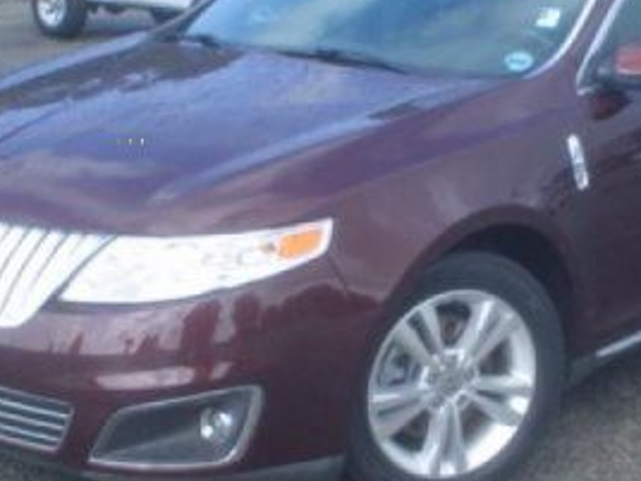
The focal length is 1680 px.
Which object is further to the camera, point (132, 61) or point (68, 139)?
point (132, 61)

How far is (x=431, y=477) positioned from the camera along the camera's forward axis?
4.58 meters

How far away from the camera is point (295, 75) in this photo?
513cm

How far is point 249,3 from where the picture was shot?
19.5 feet

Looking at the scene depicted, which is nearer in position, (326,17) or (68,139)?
(68,139)

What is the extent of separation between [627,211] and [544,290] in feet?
1.40

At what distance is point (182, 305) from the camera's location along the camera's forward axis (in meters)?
4.11

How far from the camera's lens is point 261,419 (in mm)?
4186

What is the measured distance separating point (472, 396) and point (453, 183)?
2.01 feet

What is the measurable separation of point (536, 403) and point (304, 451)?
84 cm

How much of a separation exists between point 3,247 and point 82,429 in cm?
51

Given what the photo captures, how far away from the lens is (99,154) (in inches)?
179

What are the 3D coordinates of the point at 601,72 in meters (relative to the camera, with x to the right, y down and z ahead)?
(0.84, -0.50, 5.02)

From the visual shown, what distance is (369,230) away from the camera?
170 inches

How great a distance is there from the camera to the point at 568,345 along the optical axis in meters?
4.96

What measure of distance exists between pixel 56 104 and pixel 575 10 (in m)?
1.61

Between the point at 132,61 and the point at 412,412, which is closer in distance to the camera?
the point at 412,412

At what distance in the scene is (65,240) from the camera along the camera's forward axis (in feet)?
13.8

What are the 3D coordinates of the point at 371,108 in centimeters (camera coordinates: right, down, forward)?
(14, -37, 472)

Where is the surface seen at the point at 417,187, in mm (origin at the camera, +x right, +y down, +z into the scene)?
(256, -139, 4430)

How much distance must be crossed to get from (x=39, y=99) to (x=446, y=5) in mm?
1318
